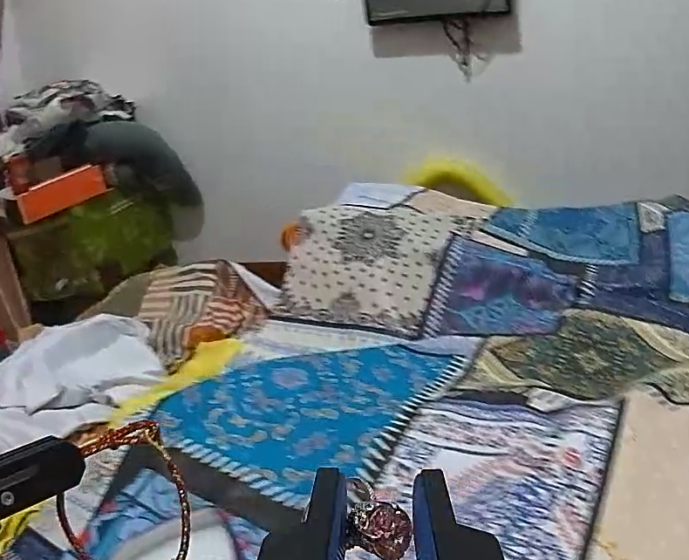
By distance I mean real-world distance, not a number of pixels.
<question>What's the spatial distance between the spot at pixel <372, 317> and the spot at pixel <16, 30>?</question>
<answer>approximately 2.14 meters</answer>
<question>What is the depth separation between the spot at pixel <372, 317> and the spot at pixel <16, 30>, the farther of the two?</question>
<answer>approximately 1.12 meters</answer>
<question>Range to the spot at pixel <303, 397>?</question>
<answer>approximately 0.46 meters</answer>
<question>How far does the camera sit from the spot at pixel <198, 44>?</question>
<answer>approximately 1.61 meters</answer>
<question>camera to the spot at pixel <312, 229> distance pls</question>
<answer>approximately 0.79 meters</answer>
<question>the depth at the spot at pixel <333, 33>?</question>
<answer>approximately 1.46 meters</answer>
